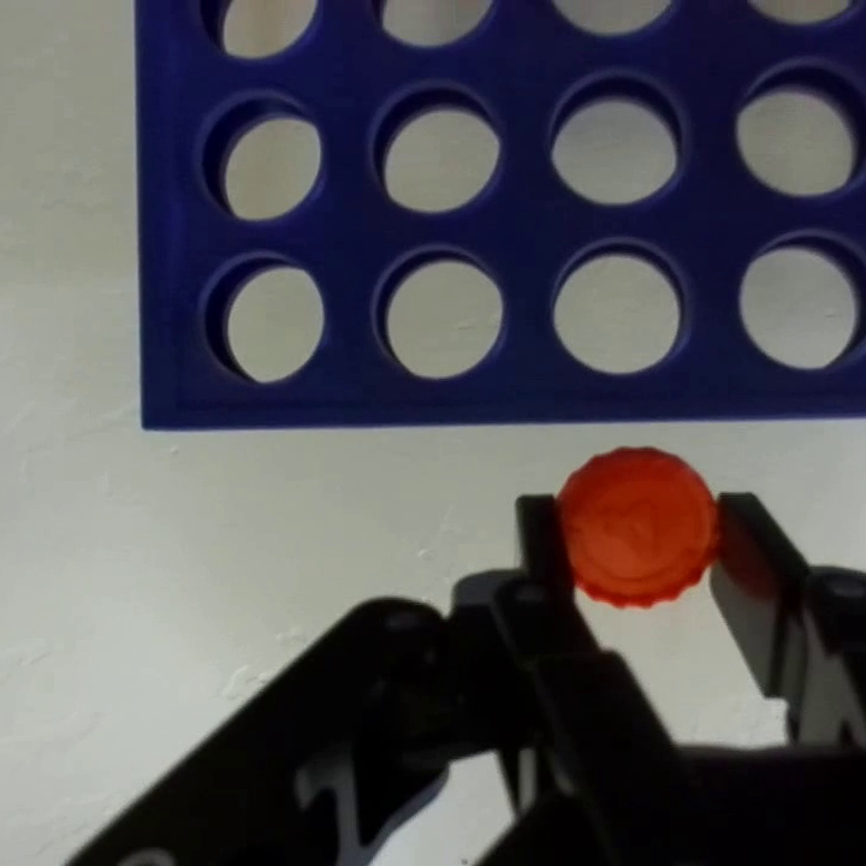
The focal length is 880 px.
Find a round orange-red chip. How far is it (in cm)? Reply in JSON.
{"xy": [635, 500], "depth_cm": 15.8}
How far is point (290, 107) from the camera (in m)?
0.178
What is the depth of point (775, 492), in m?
0.325
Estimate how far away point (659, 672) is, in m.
0.323
